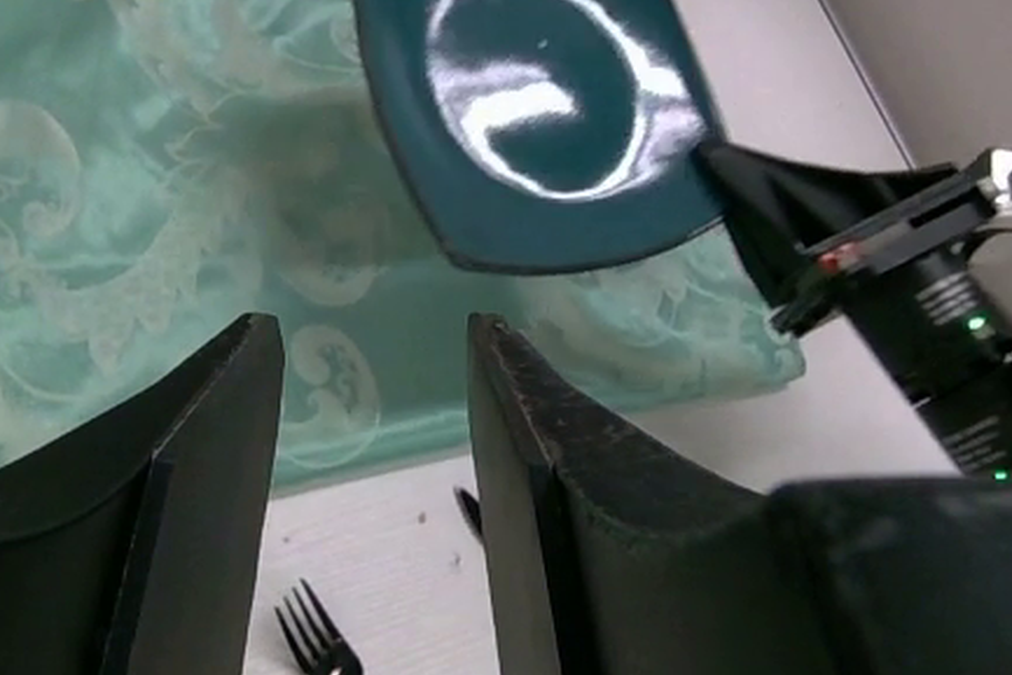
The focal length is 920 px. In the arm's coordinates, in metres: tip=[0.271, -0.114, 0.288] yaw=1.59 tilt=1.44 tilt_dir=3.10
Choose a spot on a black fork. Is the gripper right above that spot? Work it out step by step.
Black fork: pixel (328, 659)
Where the gripper would land: (97, 586)
Offset right in the picture ~ 0.102 m
Offset up in the picture ~ -0.022 m
Picture right, in the arm's axes = (cos(yaw), sin(yaw)) = (cos(1.59), sin(1.59)) = (-0.019, 1.000)
Picture up, in the arm's axes = (-sin(yaw), cos(yaw)) = (-1.000, -0.019)
Move = offset right * picture right + offset up * picture up = 0.102 * (-0.019, 1.000) + (-0.022) * (-1.000, -0.019) = (0.020, 0.102) m
New position = tip + move = (0.271, -0.114) + (0.020, 0.102) = (0.291, -0.012) m
Distance to move = sqrt(0.020**2 + 0.102**2) = 0.104 m
Lined up (within 0.02 m)? 0.104 >= 0.02, so no
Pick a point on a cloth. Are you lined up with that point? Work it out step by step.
Cloth: pixel (82, 134)
Where the gripper would land: (97, 586)
Offset right in the picture ~ -0.041 m
Offset up in the picture ~ 0.202 m
Picture right, in the arm's axes = (cos(yaw), sin(yaw)) = (cos(1.59), sin(1.59)) = (-0.019, 1.000)
Picture up, in the arm's axes = (-sin(yaw), cos(yaw)) = (-1.000, -0.019)
Move = offset right * picture right + offset up * picture up = -0.041 * (-0.019, 1.000) + 0.202 * (-1.000, -0.019) = (-0.201, -0.045) m
New position = tip + move = (0.271, -0.114) + (-0.201, -0.045) = (0.070, -0.159) m
Distance to move = sqrt((-0.201)**2 + (-0.045)**2) = 0.206 m
Lined up (within 0.02 m)? 0.206 >= 0.02, so no
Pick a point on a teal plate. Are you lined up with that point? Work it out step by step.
Teal plate: pixel (541, 89)
Where the gripper would land: (97, 586)
Offset right in the picture ~ 0.146 m
Offset up in the picture ~ 0.209 m
Picture right, in the arm's axes = (cos(yaw), sin(yaw)) = (cos(1.59), sin(1.59)) = (-0.019, 1.000)
Picture up, in the arm's axes = (-sin(yaw), cos(yaw)) = (-1.000, -0.019)
Move = offset right * picture right + offset up * picture up = 0.146 * (-0.019, 1.000) + 0.209 * (-1.000, -0.019) = (-0.212, 0.142) m
New position = tip + move = (0.271, -0.114) + (-0.212, 0.142) = (0.059, 0.028) m
Distance to move = sqrt((-0.212)**2 + 0.142**2) = 0.255 m
Lined up (within 0.02 m)? 0.255 >= 0.02, so no
